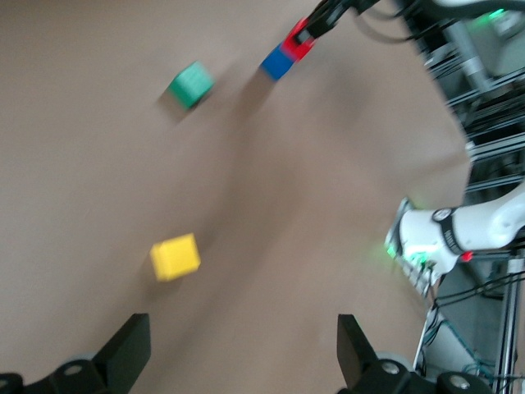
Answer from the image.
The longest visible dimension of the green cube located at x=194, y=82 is 7.3 cm.
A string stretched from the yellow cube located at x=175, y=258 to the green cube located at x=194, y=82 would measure 30.3 cm.
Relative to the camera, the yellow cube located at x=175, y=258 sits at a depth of 48.0 cm.
